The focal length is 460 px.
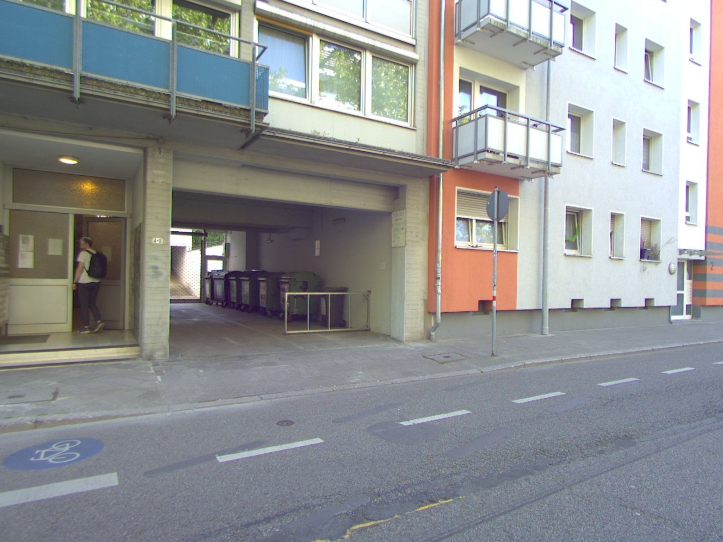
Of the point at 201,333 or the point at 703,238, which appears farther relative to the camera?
the point at 703,238

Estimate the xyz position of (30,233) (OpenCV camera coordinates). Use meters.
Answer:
(-6.30, -0.69, 8.57)

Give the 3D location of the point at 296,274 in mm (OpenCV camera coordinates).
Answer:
(-1878, 116, 13179)

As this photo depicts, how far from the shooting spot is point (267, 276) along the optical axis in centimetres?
1451

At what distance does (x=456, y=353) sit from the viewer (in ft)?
29.0

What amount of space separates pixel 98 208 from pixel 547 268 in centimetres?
1091

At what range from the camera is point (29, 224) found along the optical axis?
8.58 meters

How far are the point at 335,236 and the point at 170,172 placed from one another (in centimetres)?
574

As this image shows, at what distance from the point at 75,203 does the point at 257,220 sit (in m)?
5.35

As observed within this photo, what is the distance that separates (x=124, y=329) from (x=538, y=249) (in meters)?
10.2

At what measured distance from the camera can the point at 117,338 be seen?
7.70 meters

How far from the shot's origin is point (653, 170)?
49.5ft

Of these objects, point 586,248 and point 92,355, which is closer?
point 92,355

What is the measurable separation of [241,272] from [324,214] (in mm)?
4884

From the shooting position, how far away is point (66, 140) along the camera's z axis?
7021 mm

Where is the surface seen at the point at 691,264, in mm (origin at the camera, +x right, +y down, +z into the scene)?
(12315, -241, 17196)

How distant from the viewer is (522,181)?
11833 mm

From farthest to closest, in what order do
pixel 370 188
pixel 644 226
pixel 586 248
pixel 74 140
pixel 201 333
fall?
pixel 644 226 > pixel 586 248 > pixel 370 188 > pixel 201 333 > pixel 74 140

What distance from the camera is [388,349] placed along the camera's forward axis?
8.82 meters

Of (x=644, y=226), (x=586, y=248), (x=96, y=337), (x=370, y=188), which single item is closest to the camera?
(x=96, y=337)

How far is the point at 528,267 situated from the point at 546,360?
12.3ft

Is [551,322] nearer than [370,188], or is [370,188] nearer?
[370,188]

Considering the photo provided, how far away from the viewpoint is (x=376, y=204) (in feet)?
34.0
